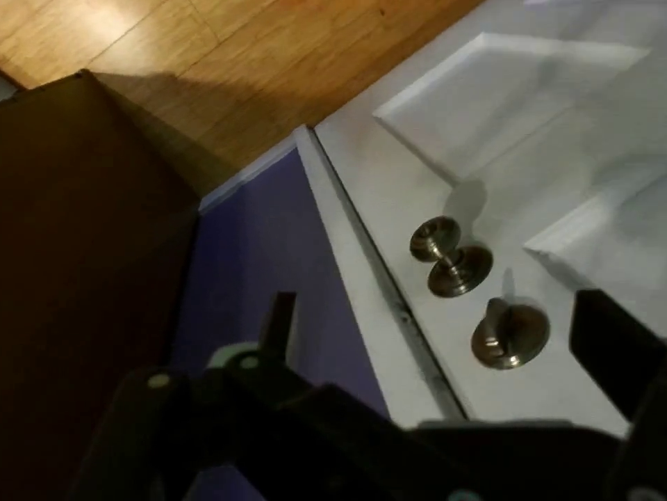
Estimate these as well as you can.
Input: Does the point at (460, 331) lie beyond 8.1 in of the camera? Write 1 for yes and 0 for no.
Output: 1
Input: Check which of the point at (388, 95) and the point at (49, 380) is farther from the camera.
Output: point at (388, 95)
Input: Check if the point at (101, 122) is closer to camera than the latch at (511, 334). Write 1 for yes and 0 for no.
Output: 0
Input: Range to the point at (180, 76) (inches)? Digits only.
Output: 47
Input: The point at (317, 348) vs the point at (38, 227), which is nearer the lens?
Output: point at (317, 348)
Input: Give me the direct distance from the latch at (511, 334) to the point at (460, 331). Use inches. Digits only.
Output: 2
